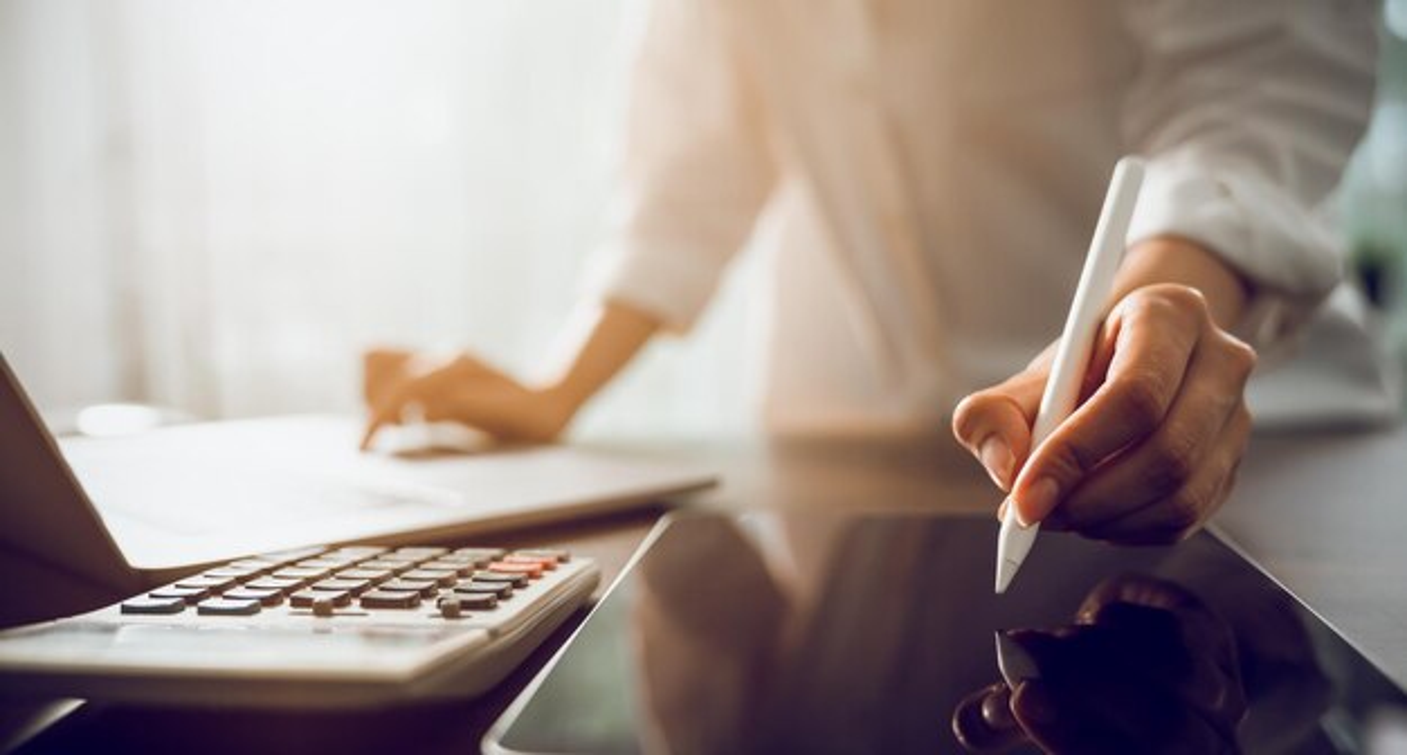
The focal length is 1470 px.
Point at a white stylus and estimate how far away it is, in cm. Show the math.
Position in the image: (1073, 347)
Opposite edges: (996, 589), (1136, 158)
Span in pixels = sqrt((1136 - 996)**2 + (589 - 158)**2) = 453 px
Physical span ~ 15.8 cm
Depth = focal length * physical span / span in pixels = 1470 * 15.8 / 453 = 51.3 cm
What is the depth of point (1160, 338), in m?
0.525
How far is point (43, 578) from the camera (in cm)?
50.1
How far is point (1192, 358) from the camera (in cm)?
54.1
